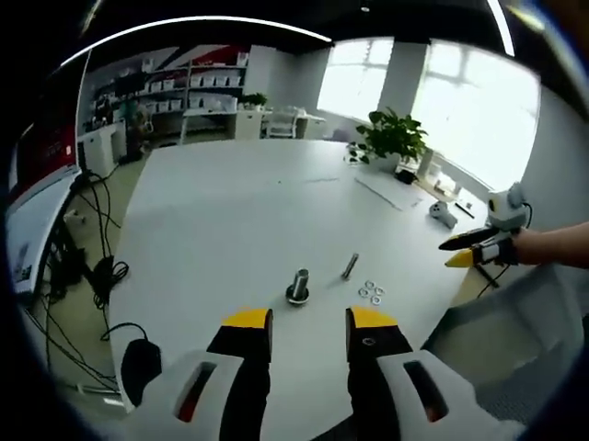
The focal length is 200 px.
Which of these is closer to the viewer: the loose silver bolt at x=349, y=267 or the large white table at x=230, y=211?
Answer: The loose silver bolt.
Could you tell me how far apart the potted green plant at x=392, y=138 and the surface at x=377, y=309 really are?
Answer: 92.5 cm.
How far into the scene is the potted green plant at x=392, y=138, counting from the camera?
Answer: 91.0 cm.
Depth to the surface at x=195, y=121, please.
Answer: 355.4 cm.
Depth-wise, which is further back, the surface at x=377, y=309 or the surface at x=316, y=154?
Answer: The surface at x=316, y=154.
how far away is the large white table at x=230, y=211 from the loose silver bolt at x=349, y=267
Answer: 30.8 cm.
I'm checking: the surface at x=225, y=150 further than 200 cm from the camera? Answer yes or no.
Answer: No.
